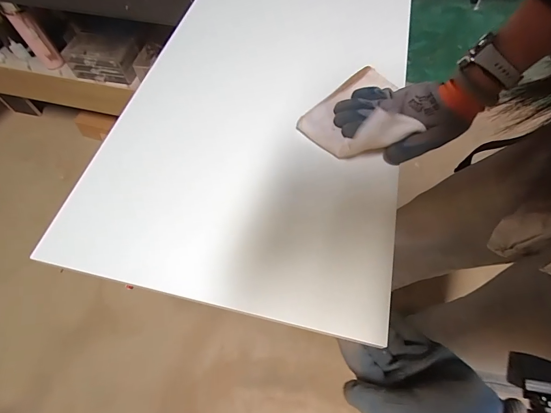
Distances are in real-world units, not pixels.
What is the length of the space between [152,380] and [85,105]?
1.095 m

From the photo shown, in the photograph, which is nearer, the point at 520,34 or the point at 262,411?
the point at 520,34

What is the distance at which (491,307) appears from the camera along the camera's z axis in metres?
0.580

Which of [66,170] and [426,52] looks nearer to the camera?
[66,170]

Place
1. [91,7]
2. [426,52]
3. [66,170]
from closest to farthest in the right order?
1. [91,7]
2. [66,170]
3. [426,52]

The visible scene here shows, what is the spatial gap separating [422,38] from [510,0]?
77.1 cm

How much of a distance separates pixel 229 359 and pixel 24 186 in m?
1.132

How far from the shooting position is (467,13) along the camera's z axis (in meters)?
2.096

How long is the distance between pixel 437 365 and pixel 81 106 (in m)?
1.513

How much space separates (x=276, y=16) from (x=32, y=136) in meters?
1.248

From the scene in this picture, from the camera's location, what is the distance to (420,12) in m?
2.183

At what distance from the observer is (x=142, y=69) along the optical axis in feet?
3.330

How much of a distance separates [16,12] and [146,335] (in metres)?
1.123

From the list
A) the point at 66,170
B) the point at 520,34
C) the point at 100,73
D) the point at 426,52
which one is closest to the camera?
the point at 520,34

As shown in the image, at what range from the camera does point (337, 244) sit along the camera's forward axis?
0.371 meters

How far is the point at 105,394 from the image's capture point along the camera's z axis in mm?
937

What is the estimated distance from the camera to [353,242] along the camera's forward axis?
0.368 metres

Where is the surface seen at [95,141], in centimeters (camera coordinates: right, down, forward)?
(-82.1, -29.6, 142.7)

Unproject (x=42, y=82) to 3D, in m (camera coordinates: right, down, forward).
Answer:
(-0.903, -0.482, 1.214)

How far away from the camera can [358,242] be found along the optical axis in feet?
1.206

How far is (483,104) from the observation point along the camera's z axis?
372 millimetres

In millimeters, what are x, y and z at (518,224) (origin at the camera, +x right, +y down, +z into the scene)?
(339, 24, 435)
